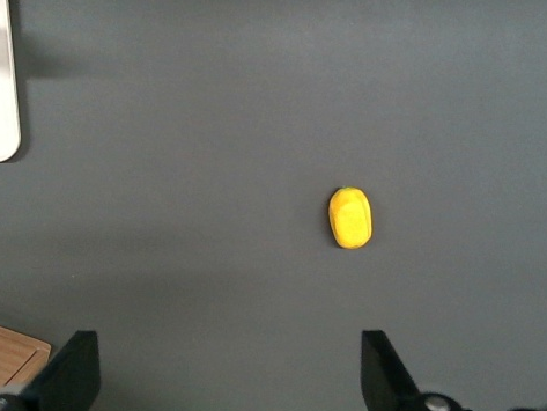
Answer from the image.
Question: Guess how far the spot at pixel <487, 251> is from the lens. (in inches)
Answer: 24.3 in

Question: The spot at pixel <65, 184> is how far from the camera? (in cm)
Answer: 56.9 cm

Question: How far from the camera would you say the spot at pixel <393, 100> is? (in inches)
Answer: 22.2 in

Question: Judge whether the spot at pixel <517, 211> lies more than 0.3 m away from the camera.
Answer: Yes

